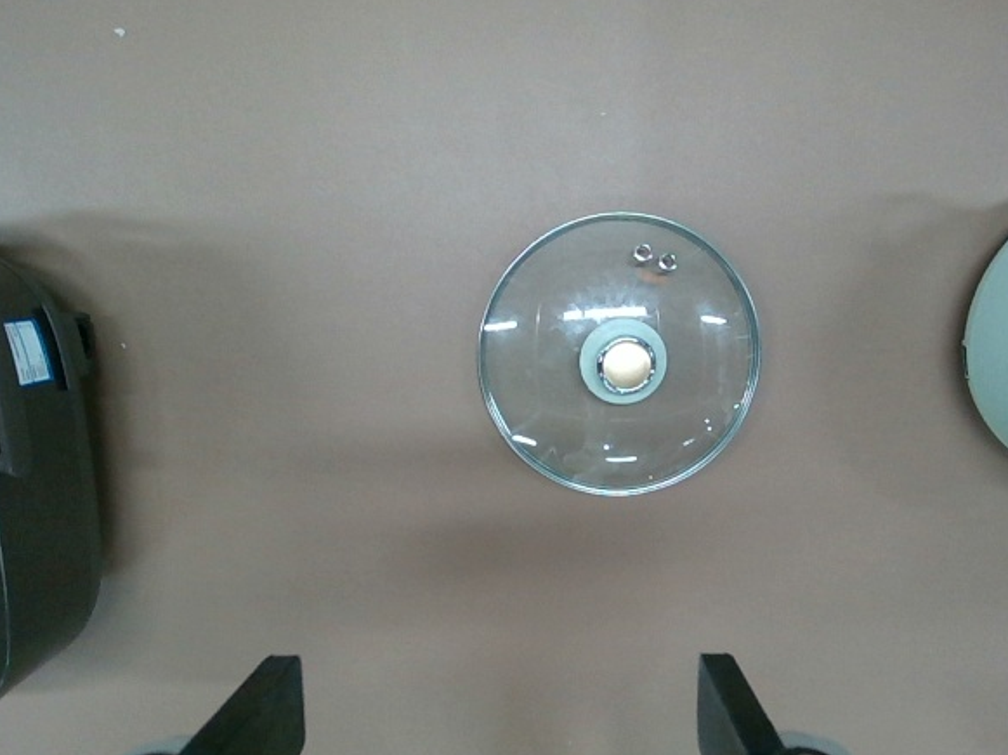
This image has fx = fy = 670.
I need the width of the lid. 23.7 cm.
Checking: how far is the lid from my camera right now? 53.5 cm.
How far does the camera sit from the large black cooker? 47.6 cm.
